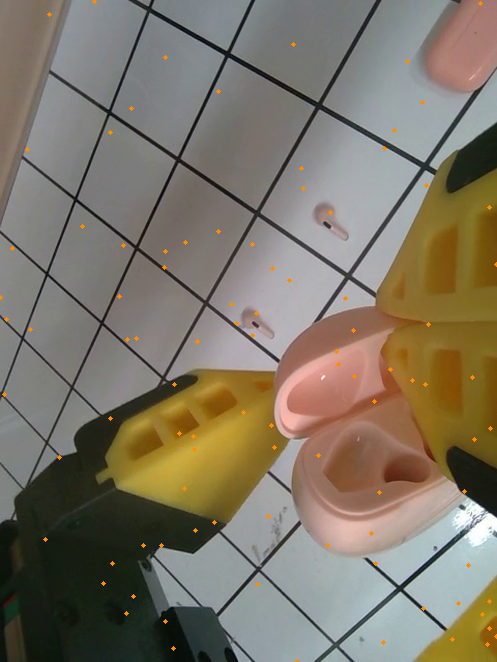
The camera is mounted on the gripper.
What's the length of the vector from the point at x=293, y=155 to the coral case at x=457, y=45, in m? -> 0.134 meters
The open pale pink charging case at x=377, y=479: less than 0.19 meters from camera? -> yes
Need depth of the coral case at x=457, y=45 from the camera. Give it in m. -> 0.270 meters
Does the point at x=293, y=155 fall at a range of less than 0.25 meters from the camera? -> no
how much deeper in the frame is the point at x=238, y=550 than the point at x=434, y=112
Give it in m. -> 0.134 meters
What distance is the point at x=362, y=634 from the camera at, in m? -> 0.385 meters
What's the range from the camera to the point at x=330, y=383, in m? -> 0.089 meters
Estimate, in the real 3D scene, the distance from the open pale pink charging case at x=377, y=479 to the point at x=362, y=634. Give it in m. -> 0.401 meters
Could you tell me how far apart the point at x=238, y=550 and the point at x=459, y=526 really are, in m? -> 0.223 meters
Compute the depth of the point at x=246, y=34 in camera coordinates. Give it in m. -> 0.348 meters
